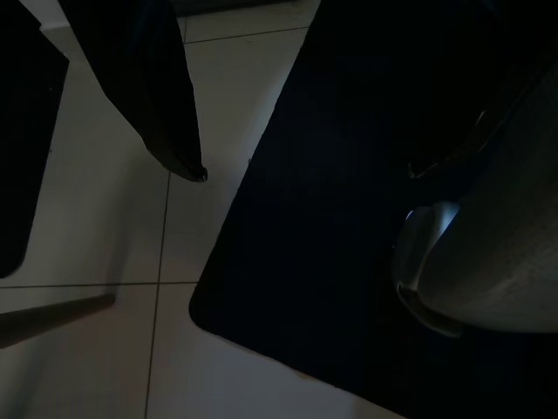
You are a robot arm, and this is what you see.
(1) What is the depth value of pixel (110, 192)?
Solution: 73.6 cm.
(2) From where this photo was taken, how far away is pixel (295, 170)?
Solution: 67.0 cm.
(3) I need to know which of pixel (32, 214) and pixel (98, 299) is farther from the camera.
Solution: Pixel (32, 214).
